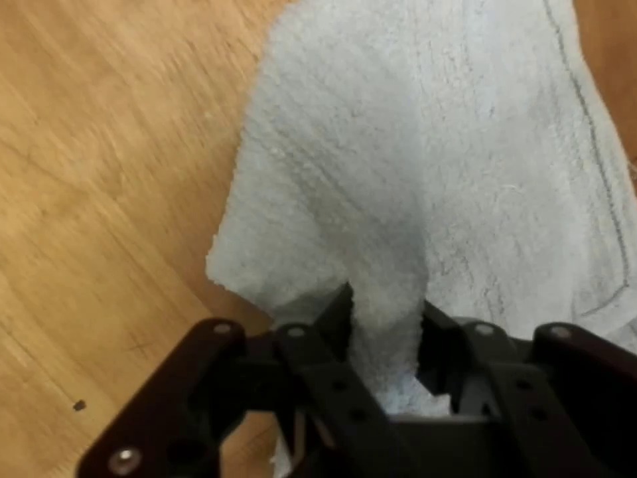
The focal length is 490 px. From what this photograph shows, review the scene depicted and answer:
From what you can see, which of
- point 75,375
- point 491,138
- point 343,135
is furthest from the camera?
point 75,375

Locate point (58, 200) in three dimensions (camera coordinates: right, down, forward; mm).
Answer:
(-109, -16, 196)

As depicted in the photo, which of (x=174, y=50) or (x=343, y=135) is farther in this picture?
(x=174, y=50)

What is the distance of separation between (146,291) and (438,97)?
14.2 cm

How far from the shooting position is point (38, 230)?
0.198 meters

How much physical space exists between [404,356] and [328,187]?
0.191 feet

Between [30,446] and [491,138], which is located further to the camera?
[30,446]

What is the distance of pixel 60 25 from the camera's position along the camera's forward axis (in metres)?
0.184

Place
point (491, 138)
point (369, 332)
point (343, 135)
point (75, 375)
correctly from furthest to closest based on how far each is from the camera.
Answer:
1. point (75, 375)
2. point (491, 138)
3. point (343, 135)
4. point (369, 332)

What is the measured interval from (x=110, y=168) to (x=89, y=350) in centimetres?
8.2

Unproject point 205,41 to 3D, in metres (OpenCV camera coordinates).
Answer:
(-0.045, -0.078, 0.191)

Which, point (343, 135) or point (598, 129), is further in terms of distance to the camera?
point (598, 129)

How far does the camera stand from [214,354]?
0.110 metres

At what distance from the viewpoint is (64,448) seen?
219 mm

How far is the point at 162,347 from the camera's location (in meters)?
0.214

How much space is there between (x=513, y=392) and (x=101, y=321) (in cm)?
17.4

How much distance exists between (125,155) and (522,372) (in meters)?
0.165

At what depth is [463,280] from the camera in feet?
0.638

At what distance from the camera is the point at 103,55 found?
0.188 metres

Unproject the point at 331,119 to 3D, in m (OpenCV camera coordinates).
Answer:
(0.004, -0.039, 0.159)

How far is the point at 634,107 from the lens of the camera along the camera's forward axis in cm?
21.4

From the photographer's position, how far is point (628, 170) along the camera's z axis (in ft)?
0.715

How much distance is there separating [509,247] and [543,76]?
67mm
